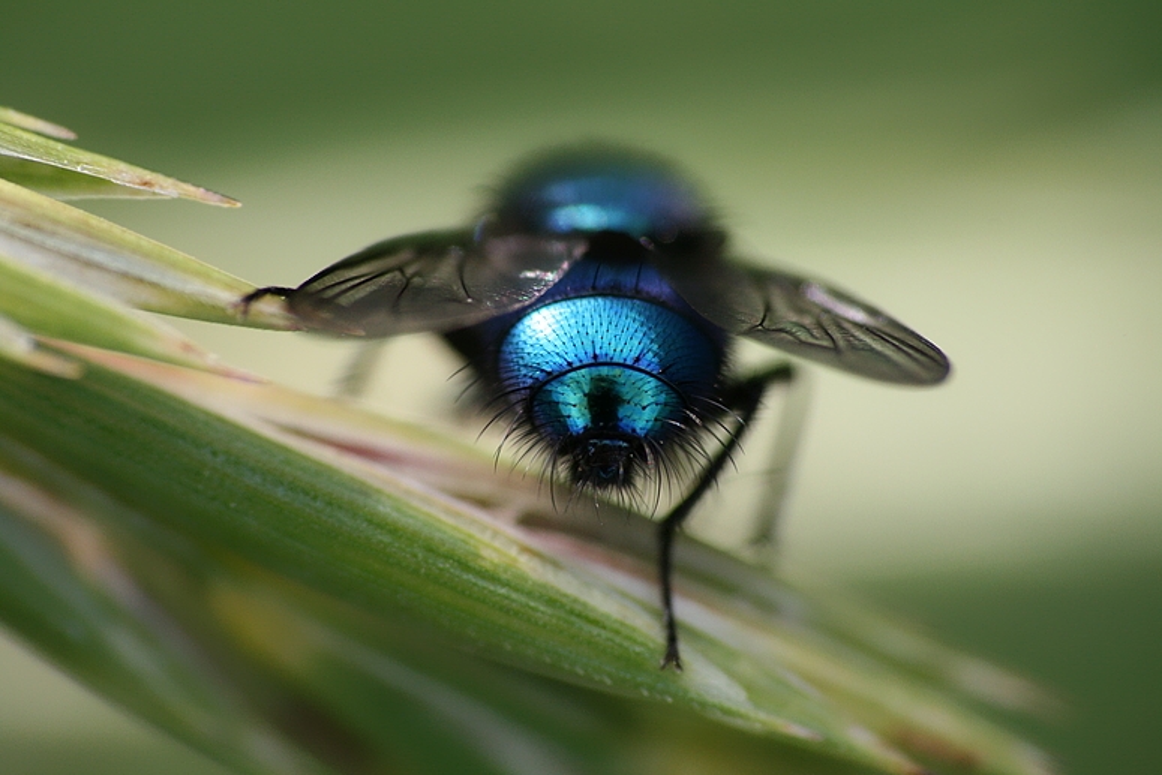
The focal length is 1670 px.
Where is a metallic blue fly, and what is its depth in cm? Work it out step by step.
Pixel: (609, 321)
Edges: (255, 291), (939, 381)
Span in pixels = sqrt((939 - 255)^2 + (381 - 291)^2) = 690 px
True span ≈ 1.3 cm
Depth = focal length * true span / span in pixels = 1670 * 1.3 / 690 = 3.1 cm
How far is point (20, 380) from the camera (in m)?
0.025
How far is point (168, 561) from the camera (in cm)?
2.9
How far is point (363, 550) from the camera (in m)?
0.026
